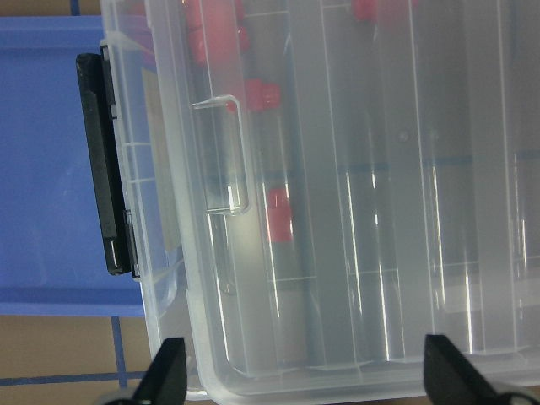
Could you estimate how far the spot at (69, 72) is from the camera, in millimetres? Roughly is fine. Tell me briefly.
The z-distance from the camera to the spot at (69, 72) is 451 mm.
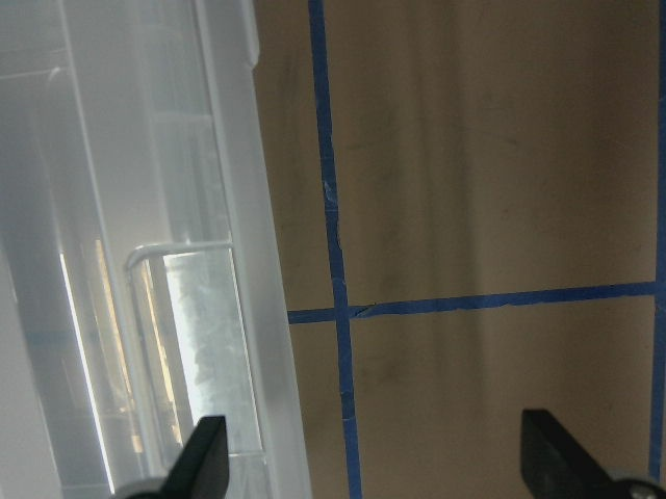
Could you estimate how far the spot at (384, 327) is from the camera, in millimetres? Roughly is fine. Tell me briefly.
The z-distance from the camera to the spot at (384, 327) is 358 mm.
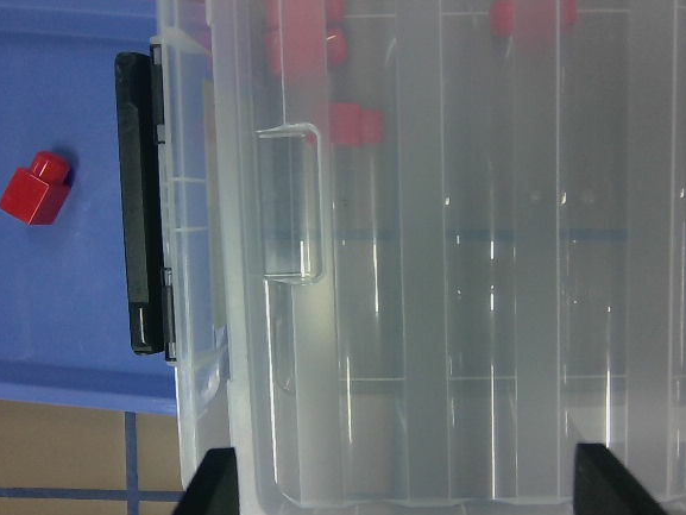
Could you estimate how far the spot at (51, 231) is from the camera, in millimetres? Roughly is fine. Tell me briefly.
The z-distance from the camera to the spot at (51, 231) is 484 mm.
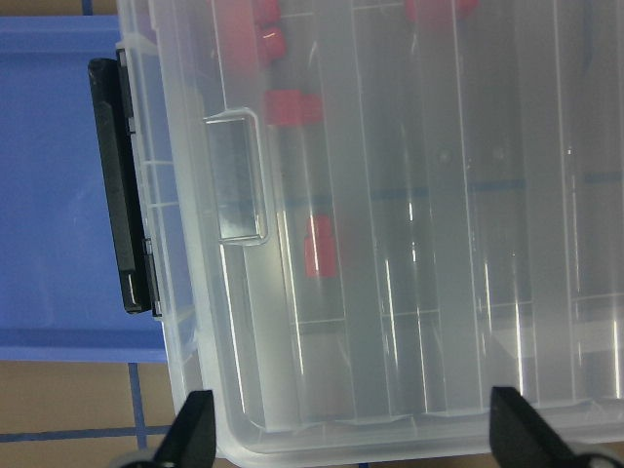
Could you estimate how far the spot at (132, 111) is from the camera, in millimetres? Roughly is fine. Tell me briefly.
The z-distance from the camera to the spot at (132, 111) is 288 mm.
